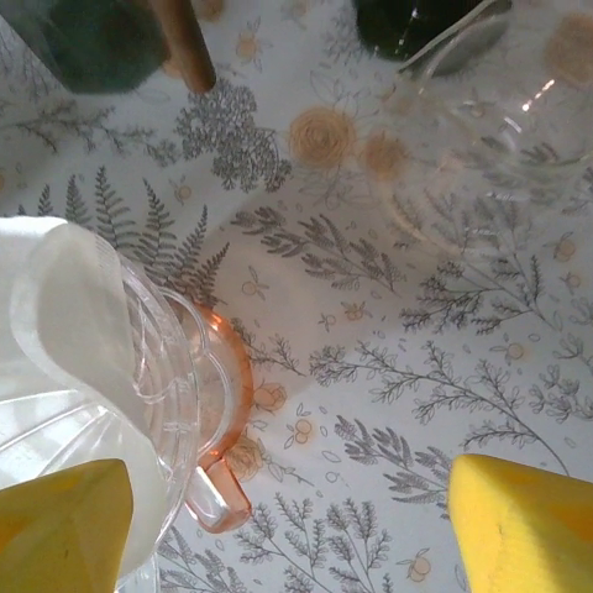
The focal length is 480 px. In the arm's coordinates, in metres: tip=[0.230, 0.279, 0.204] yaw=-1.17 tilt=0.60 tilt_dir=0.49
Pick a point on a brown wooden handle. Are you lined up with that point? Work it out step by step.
Brown wooden handle: pixel (177, 19)
Spot straight below the gripper: (307, 407)
Gap right in the image ~ -0.057 m
Gap up in the image ~ 0.194 m
Image right, in the arm's axes = (cos(yaw), sin(yaw)) = (cos(-1.17), sin(-1.17)) = (0.390, -0.921)
Image up, in the arm's axes = (-sin(yaw), cos(yaw)) = (0.921, 0.390)
Move = gap right * image right + gap up * image up = -0.057 * (0.390, -0.921) + 0.194 * (0.921, 0.390) = (0.156, 0.128) m
New position = tip + move = (0.230, 0.279) + (0.156, 0.128) = (0.386, 0.407) m
Distance to move = sqrt(0.156**2 + 0.128**2) = 0.202 m
Lined up (within 0.02 m)? 0.202 >= 0.02, so no
